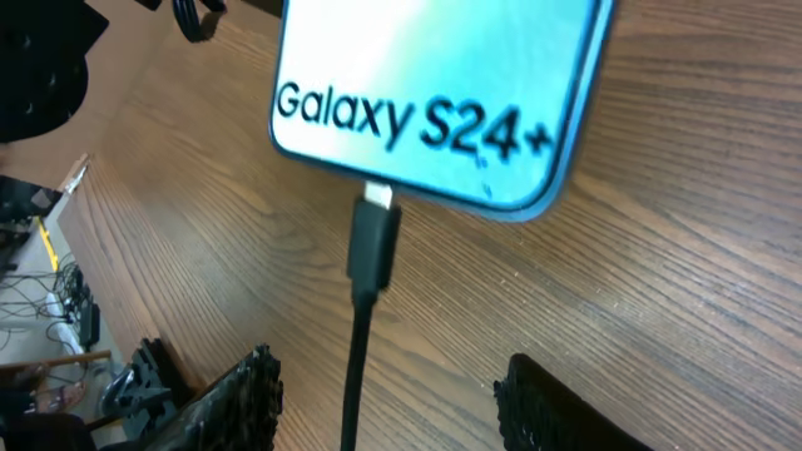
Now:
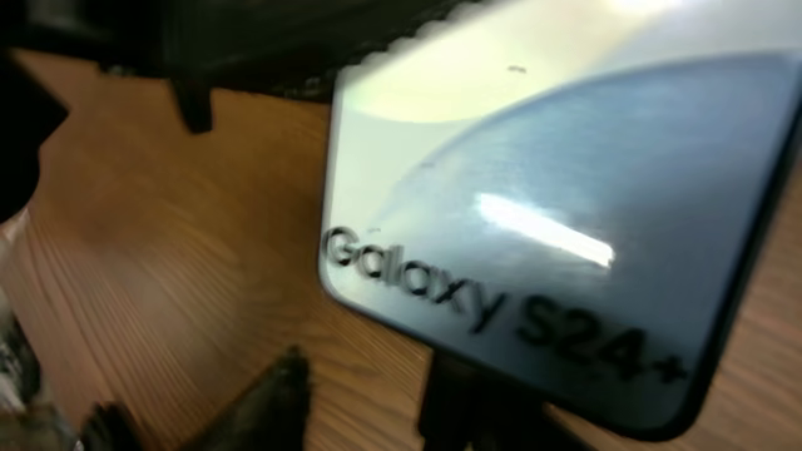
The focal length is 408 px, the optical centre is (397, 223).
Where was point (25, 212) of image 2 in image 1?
[82, 167]
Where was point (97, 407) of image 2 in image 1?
[145, 342]
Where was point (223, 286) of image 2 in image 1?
[257, 235]
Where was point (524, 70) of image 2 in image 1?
out of view
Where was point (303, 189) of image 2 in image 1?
hidden
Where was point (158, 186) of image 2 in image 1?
[200, 143]
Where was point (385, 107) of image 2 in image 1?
out of view
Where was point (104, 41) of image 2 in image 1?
moved
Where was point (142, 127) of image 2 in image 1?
[185, 87]
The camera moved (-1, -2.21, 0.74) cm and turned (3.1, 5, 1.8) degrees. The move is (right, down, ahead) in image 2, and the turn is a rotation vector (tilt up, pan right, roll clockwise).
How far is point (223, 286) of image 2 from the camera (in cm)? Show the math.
Match in image 1: (257, 235)
Lens distortion: small
Corrected for the turn = (257, 235) rotated by (-3.1, -5, -1.8) degrees = (216, 263)
Shift in y = 263 - 286 = -23 px
Pixels from centre = 263 - 223 = 40 px
Depth = (focal length * move down - pixels from centre * move ahead) / shift = (408 * (-2.21) - 40 * 0.74) / (-23) = (-901.68 - 29.6) / (-23) = -931.28 / (-23) = 40.5 cm
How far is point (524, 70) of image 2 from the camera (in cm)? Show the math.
Match in image 1: out of view, so can't triangulate
Estimated depth: about 6.5 cm
